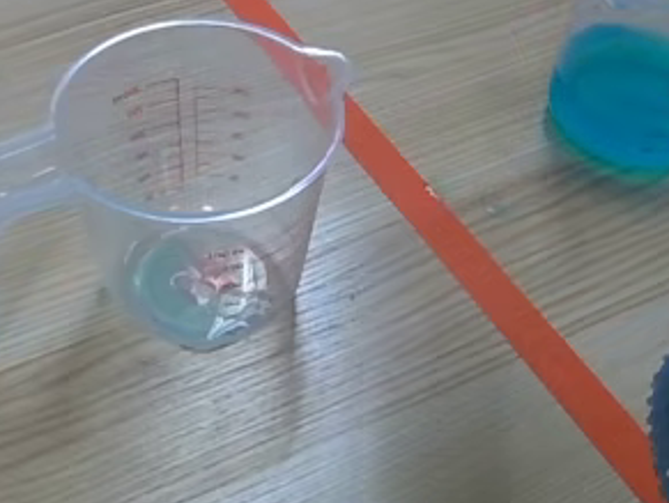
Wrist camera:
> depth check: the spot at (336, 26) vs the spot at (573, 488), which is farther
the spot at (336, 26)
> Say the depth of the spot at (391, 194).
40.1 cm
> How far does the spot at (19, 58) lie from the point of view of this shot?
43.7 cm
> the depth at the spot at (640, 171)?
41.9 cm
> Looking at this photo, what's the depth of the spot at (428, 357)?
35.0 cm
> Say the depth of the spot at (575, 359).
35.4 cm
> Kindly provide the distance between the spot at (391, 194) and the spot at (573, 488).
14.6 cm
